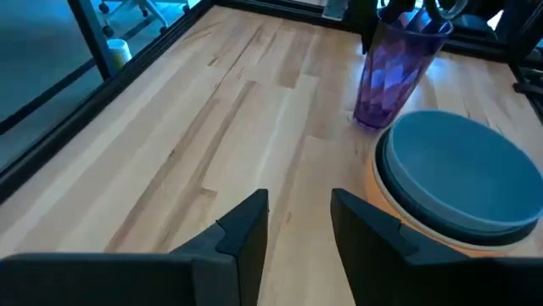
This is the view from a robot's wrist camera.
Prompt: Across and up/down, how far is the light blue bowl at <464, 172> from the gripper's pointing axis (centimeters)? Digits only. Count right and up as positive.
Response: [21.6, -7.4]

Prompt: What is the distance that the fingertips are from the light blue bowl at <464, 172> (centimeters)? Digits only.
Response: 30.5

